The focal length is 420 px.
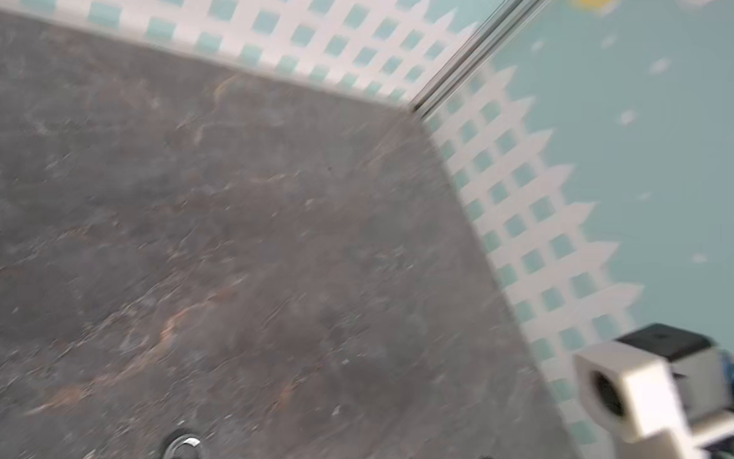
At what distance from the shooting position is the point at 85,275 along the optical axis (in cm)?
30.2

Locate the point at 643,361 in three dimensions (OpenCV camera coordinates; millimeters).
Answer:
(110, 50, 179)

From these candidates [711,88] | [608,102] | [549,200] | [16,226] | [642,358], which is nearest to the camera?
[642,358]

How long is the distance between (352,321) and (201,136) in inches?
9.66

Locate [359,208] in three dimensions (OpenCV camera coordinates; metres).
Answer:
(-0.012, -0.025, 0.550)

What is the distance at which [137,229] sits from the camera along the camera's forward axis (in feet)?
1.13

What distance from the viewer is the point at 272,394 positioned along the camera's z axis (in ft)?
1.16

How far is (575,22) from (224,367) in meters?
0.65

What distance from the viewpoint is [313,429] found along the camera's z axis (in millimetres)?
363

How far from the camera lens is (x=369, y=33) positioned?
63.7 cm

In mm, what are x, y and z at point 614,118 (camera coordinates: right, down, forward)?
(336, -140, 619)

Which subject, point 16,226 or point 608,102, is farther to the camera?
point 608,102

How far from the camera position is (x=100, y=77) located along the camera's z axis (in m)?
0.39

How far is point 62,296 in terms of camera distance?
0.935 ft

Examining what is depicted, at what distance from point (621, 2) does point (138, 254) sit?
2.206 ft

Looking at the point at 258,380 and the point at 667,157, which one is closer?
the point at 258,380

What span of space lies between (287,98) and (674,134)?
1.618 ft

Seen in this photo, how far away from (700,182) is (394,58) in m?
0.44

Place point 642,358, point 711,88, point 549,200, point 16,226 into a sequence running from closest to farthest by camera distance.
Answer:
1. point 642,358
2. point 16,226
3. point 711,88
4. point 549,200

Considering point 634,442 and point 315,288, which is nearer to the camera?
point 634,442

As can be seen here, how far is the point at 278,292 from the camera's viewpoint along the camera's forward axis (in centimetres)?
40.8

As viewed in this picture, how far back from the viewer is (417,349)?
0.50 m

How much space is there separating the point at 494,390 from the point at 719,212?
1.076ft
